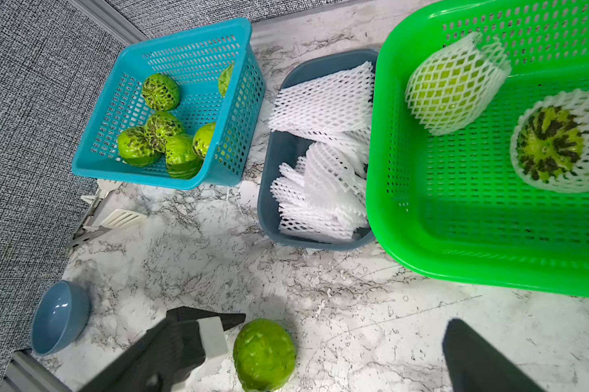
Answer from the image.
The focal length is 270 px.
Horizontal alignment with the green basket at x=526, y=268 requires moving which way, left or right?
Right!
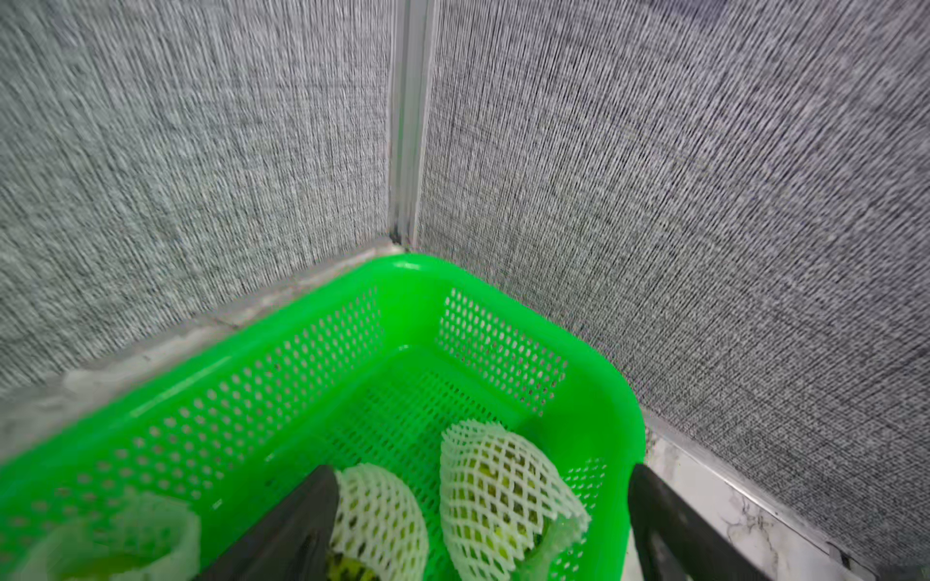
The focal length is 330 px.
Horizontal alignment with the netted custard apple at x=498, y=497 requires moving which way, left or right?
Right!
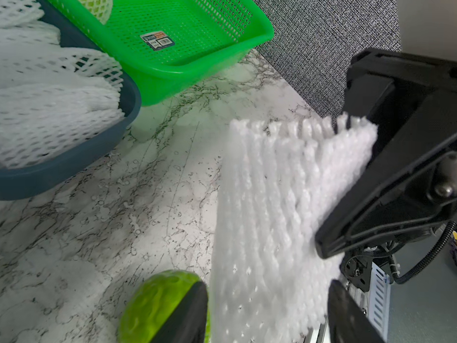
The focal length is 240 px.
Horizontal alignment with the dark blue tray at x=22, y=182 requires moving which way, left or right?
Left!
